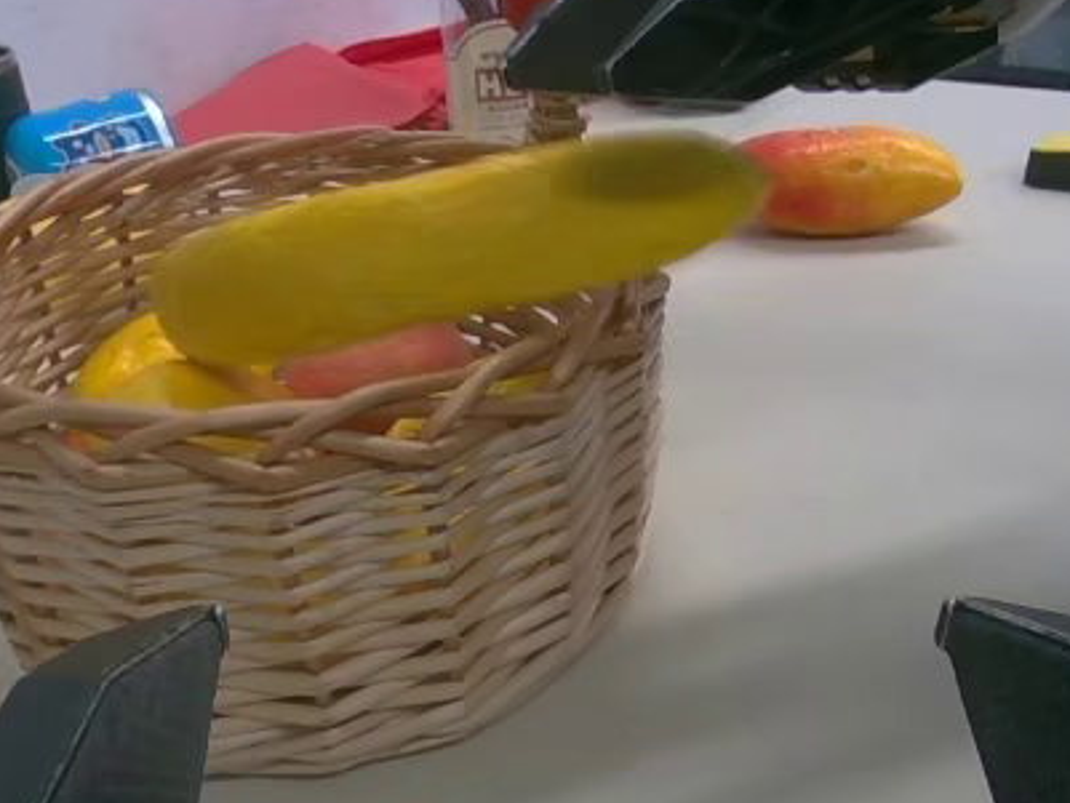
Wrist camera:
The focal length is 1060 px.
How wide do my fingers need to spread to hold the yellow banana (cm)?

~3.1 cm

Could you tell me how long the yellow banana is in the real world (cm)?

~13.3 cm

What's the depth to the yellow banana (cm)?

~21.5 cm

